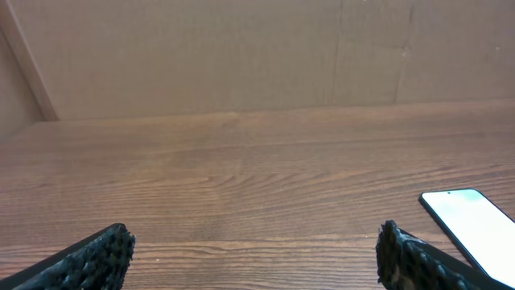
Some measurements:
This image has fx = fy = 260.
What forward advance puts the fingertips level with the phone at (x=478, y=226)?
The phone at (x=478, y=226): 0.15 m.
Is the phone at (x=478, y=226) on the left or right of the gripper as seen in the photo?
My answer: right.
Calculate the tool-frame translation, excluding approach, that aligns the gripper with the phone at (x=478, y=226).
It's 0.24 m to the right and 0.13 m down.
